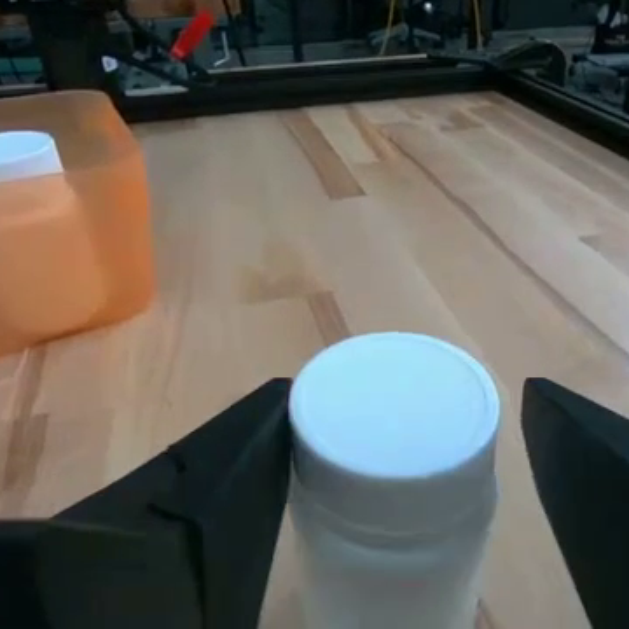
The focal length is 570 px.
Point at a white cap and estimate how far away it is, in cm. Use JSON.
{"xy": [395, 395], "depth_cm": 9.5}
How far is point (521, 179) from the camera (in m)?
0.36
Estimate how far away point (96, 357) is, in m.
0.22
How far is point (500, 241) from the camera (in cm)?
28.9
